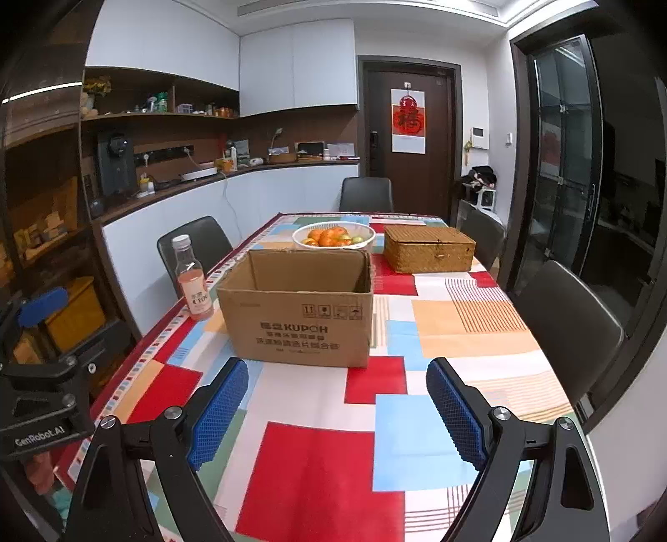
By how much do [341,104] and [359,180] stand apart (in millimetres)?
699

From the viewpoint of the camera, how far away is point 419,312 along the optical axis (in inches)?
21.62

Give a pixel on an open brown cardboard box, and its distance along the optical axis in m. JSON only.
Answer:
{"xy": [298, 311], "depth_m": 0.358}

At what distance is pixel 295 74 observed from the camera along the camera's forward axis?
1556 mm

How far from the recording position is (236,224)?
183.0 cm

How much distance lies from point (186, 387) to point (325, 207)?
1.983m

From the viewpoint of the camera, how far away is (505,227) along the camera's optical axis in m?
1.767

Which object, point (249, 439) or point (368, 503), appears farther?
point (249, 439)

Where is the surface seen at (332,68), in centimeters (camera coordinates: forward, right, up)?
(151.0, -4.2, 176.3)

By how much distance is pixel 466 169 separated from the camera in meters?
2.072

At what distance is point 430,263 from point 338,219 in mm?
646

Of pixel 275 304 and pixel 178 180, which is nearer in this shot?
pixel 275 304

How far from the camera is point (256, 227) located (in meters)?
2.182

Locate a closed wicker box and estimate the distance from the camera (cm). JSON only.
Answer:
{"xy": [430, 249], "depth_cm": 67.5}

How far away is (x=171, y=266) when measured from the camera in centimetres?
85.3

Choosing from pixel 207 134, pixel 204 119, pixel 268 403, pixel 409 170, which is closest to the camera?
pixel 268 403

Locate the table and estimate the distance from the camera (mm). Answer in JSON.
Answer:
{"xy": [317, 471], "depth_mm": 261}

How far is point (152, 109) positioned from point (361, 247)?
1586 mm

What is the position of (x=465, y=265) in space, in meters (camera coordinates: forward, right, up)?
(0.706, 0.387, 0.065)

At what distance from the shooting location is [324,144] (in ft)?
6.917
